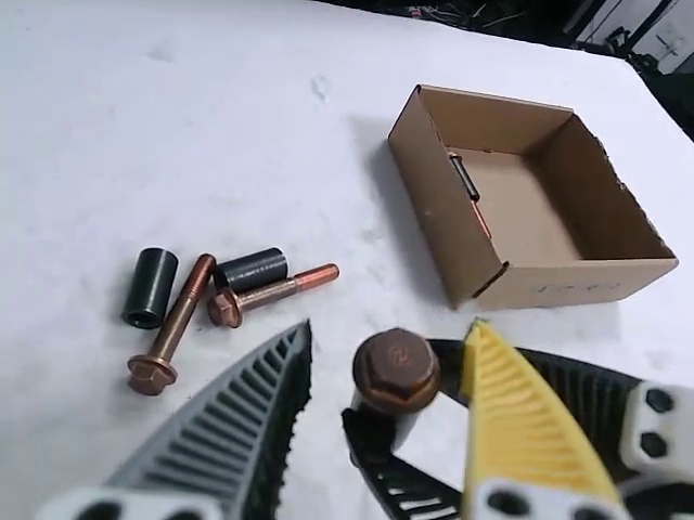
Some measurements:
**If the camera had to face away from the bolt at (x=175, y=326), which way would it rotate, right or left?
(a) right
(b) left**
a

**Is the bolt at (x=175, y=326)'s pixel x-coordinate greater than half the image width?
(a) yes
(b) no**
b

